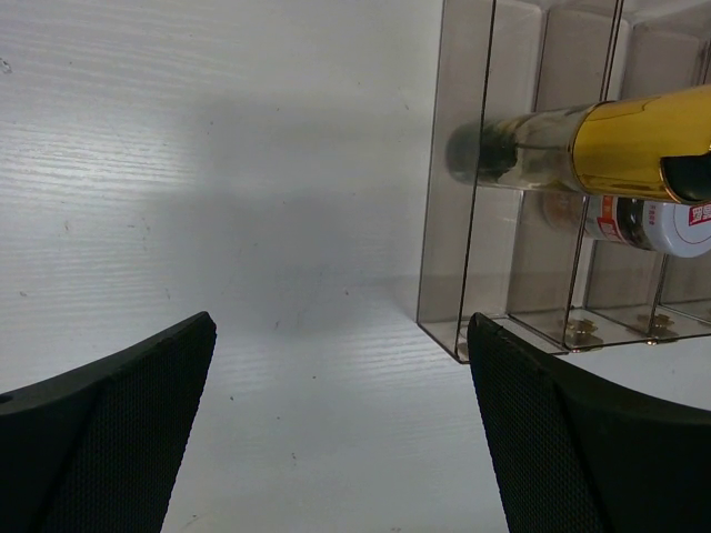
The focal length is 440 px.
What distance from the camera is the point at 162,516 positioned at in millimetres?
112

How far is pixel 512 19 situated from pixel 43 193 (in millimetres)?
304

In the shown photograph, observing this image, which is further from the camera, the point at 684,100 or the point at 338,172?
the point at 338,172

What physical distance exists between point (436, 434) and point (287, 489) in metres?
0.12

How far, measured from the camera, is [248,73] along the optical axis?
0.24m

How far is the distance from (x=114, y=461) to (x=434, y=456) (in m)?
0.31

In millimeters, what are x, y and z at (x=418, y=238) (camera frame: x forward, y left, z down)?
(303, -44, -23)

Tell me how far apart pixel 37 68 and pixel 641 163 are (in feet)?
0.91

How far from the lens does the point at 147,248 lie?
250mm

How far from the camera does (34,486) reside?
0.222ft

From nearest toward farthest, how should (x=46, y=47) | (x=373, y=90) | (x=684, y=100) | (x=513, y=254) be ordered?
(x=684, y=100) < (x=46, y=47) < (x=373, y=90) < (x=513, y=254)

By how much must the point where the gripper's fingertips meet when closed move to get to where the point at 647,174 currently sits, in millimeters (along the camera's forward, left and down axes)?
(9, -113, -52)

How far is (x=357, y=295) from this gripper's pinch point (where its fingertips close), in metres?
0.15

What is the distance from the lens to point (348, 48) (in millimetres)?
259

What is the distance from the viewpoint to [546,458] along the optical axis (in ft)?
0.28

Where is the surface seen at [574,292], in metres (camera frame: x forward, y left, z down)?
(0.362, -0.183, 0.018)

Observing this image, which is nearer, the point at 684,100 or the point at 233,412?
the point at 684,100

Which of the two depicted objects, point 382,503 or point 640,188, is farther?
point 382,503

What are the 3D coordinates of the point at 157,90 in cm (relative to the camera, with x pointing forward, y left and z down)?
(23.3, 10.7, -9.7)

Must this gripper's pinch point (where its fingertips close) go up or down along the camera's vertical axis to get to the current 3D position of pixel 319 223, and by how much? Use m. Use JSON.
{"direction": "up", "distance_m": 0.047}

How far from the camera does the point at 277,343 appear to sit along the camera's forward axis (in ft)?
0.95

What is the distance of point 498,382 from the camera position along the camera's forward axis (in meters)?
0.11

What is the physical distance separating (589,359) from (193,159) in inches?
14.15

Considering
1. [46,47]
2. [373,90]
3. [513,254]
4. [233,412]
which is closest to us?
[46,47]

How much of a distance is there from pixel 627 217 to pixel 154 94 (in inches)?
10.98

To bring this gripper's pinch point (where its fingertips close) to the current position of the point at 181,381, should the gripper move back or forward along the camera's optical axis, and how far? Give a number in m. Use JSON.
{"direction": "back", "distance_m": 0.029}

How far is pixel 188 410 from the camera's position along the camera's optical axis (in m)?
0.13
